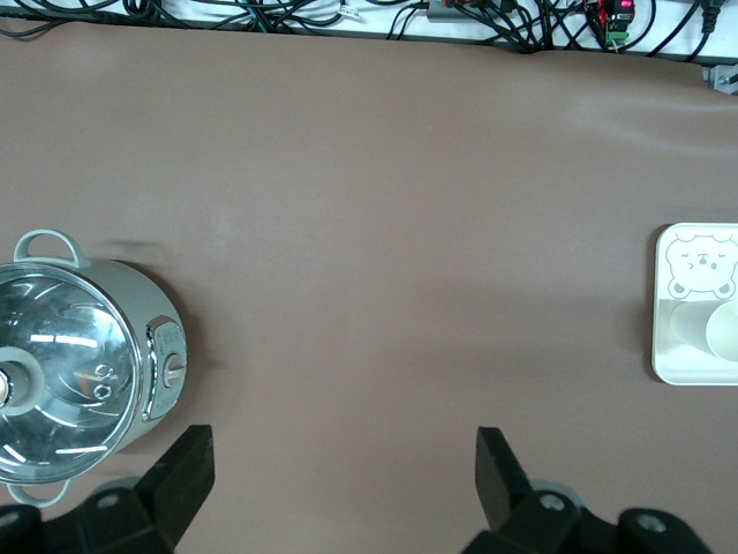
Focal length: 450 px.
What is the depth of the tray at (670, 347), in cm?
61.5
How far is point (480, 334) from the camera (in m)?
0.611
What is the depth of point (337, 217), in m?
0.606
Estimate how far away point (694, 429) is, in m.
0.616
